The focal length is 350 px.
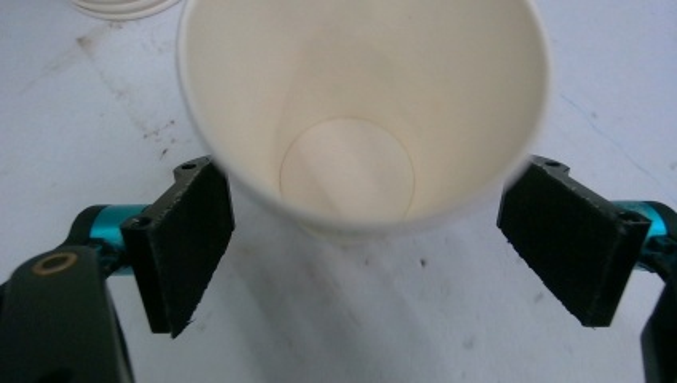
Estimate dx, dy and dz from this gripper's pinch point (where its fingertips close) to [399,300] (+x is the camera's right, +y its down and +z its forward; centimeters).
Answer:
(1.4, 3.4, 1.5)

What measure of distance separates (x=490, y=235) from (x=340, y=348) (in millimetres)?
72

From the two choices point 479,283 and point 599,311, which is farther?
point 479,283

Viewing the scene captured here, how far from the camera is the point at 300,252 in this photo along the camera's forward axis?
132 mm

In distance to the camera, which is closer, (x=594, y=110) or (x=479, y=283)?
(x=479, y=283)

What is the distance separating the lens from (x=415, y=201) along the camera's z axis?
0.447 feet

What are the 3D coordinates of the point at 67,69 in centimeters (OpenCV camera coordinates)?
(-12.2, -5.5, 15.5)

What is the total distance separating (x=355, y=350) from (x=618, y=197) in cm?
12.4

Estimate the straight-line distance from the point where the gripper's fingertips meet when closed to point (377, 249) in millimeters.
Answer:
27

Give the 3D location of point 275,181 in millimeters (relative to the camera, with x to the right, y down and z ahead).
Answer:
(-25, -4, 137)

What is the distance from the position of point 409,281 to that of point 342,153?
5.7 cm

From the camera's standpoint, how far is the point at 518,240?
0.097m

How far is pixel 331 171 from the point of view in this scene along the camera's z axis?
0.467 ft

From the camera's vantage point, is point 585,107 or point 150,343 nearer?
point 150,343

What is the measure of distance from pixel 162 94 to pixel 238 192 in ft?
0.192

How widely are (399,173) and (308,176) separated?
3.7cm

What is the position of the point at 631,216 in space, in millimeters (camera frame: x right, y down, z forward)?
(59, 5, 70)

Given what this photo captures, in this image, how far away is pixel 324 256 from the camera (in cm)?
13.2

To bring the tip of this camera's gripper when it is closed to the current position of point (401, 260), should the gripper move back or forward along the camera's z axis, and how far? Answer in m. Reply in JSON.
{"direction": "forward", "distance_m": 0.020}

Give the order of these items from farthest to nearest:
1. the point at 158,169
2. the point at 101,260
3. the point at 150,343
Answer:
the point at 158,169, the point at 150,343, the point at 101,260

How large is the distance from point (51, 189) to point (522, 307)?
18.8 cm

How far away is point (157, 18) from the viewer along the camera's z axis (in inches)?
6.50

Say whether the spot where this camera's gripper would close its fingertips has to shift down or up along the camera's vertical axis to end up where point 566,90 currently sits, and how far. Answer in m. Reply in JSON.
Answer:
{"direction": "up", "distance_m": 0.053}

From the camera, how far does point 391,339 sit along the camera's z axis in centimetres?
12.3

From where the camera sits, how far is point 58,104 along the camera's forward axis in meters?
0.149

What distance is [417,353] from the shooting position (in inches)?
4.80

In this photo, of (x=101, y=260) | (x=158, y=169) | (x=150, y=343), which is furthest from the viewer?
(x=158, y=169)
